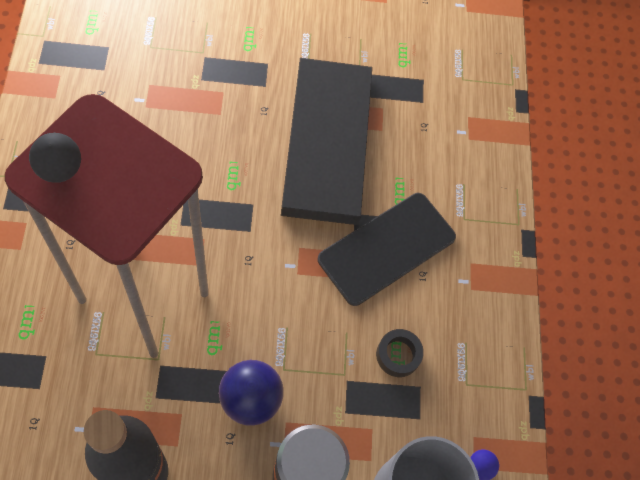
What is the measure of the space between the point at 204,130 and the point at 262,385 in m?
0.345

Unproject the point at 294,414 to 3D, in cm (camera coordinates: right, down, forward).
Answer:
(-2.7, 18.6, 86.6)

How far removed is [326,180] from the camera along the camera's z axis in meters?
0.955

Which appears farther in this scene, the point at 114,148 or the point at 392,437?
the point at 392,437

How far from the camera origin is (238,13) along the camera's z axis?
1.072 m

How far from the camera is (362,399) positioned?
0.879 metres

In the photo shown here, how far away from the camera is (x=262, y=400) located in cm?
80.8

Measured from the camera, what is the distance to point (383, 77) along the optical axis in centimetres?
105.1

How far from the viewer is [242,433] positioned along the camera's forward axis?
33.60 inches

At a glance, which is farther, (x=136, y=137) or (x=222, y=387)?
(x=222, y=387)

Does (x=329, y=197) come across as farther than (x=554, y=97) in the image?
No

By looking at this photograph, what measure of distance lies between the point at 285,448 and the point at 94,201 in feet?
0.915

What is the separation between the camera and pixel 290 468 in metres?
0.725

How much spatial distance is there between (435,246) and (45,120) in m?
0.491

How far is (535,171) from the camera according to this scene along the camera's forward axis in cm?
190.7

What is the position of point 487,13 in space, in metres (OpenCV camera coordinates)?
(0.228, -0.309, 1.109)

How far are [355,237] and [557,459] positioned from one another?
932 millimetres
